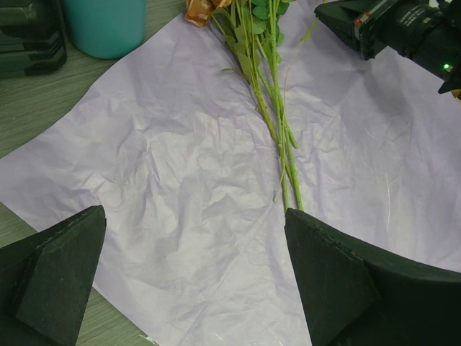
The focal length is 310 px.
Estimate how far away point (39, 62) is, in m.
0.348
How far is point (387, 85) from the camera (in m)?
0.466
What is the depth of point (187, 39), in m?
0.429
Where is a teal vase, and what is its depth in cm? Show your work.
Position in the image: (104, 21)
Edge pixels: (68, 29), (145, 29)
Size in the image = 145 - 68 = 77 px
Physical size ≈ 9.0 cm
Depth = focal length * physical size / size in the image = 310 * 9.0 / 77 = 36.2 cm
